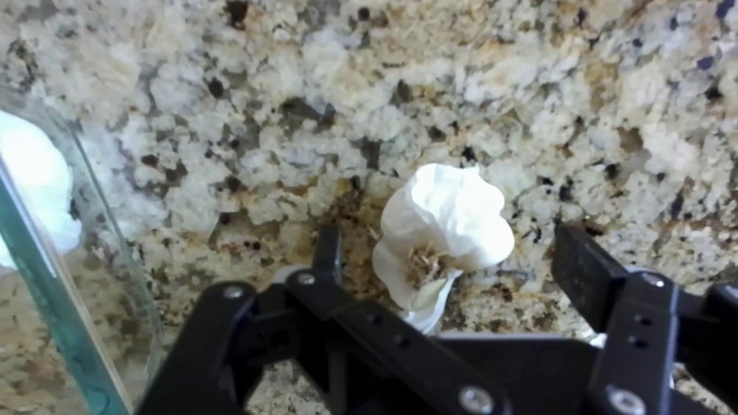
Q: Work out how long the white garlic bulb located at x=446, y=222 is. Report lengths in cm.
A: 5.3 centimeters
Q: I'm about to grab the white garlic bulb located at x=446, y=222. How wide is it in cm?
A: 3.7 centimeters
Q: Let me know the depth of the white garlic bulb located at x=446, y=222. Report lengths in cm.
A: 13.4 centimeters
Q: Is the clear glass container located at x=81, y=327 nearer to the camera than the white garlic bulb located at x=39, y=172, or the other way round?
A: the clear glass container
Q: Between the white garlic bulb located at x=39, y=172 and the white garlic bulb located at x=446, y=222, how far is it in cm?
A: 14.1 centimeters
